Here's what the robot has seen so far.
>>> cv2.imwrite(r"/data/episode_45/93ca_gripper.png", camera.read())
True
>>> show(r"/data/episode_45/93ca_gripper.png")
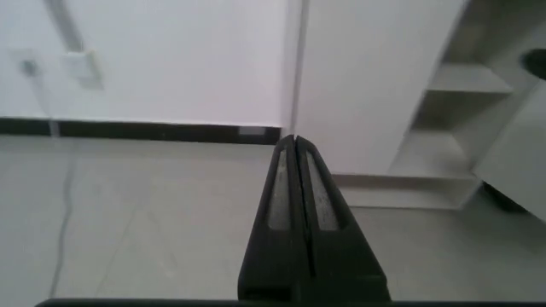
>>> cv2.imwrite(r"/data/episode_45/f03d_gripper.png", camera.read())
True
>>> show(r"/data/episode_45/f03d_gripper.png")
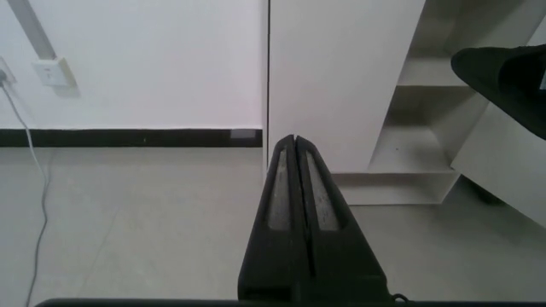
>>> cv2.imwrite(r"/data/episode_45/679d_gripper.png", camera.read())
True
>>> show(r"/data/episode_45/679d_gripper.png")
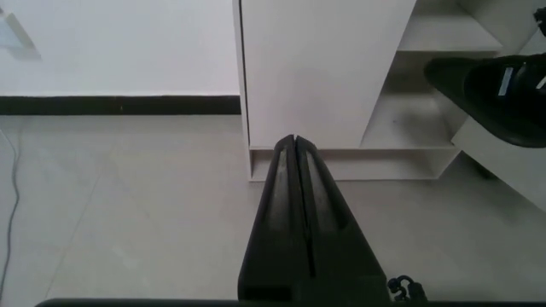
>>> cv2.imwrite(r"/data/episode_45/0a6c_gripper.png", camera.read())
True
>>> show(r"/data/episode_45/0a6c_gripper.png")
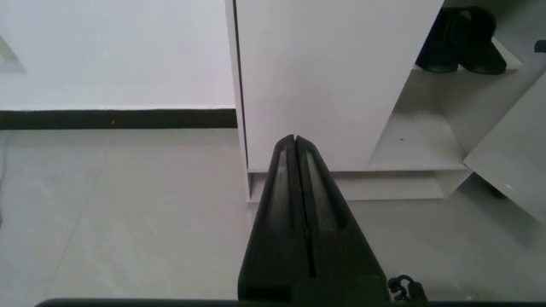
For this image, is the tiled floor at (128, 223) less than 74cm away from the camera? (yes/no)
Yes
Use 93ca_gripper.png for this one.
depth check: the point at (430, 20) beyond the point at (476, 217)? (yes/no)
No
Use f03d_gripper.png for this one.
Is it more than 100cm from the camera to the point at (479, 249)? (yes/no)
No
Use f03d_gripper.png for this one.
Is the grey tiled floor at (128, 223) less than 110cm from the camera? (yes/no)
Yes
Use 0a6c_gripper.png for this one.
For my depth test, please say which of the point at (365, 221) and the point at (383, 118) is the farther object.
The point at (365, 221)
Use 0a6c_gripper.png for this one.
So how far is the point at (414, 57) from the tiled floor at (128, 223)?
54.9cm
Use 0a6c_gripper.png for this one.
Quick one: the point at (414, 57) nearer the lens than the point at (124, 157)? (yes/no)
Yes
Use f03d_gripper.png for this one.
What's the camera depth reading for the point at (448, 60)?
57.7cm
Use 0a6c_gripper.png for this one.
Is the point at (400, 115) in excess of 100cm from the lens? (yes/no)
No
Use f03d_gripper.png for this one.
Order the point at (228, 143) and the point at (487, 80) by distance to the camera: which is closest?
The point at (487, 80)
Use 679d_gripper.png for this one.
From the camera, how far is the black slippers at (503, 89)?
28.9cm
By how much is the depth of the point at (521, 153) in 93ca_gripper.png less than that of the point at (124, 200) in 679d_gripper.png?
9.2cm
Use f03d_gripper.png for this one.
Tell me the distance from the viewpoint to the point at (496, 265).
57.9cm
